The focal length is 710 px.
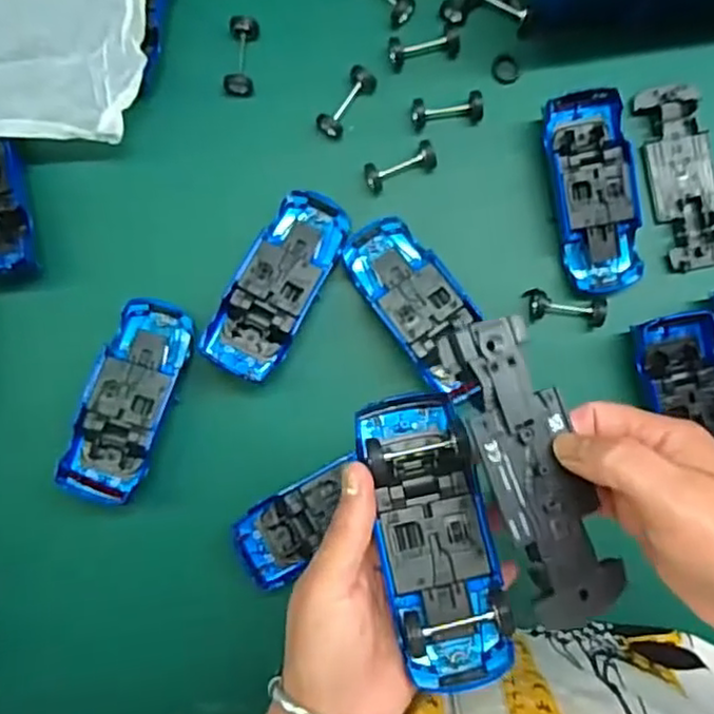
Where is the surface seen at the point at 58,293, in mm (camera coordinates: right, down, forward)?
(-213, -45, 511)

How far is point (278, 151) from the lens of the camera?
506 millimetres

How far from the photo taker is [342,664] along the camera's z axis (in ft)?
0.960

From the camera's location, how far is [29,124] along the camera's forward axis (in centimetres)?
46.1

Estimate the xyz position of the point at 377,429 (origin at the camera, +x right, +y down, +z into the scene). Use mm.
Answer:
(10, 36, 351)

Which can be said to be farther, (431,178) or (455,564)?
(431,178)

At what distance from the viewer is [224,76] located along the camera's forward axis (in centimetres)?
49.4

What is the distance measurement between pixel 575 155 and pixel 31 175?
1.211ft

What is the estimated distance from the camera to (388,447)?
0.349 m

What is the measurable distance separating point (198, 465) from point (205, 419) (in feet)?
0.113

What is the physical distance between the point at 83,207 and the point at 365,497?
32.3 cm

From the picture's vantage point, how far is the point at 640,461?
27.3 centimetres

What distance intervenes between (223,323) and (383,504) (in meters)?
0.192

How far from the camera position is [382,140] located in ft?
1.637

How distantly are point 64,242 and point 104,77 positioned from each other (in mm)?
117

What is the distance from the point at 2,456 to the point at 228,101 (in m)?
0.292

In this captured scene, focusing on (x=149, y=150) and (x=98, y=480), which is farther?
(x=149, y=150)

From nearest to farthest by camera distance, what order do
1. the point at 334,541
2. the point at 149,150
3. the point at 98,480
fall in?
1. the point at 334,541
2. the point at 98,480
3. the point at 149,150

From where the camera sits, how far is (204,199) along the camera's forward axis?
0.515 meters

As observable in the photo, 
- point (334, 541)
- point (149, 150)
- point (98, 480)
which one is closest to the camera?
point (334, 541)

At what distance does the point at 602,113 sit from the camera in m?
0.481

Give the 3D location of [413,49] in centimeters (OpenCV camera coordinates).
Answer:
(3.9, -21.3, 49.3)

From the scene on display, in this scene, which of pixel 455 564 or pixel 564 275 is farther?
pixel 564 275
